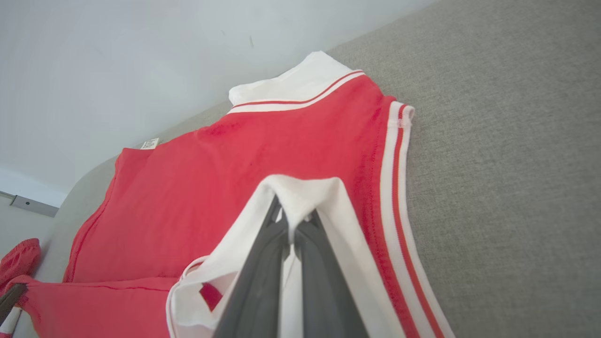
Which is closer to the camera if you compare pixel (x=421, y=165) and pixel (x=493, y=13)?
pixel (x=421, y=165)
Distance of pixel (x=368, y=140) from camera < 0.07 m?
nope
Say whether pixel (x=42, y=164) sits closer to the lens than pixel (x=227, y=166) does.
nope
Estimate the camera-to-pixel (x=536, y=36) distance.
approx. 0.157 m
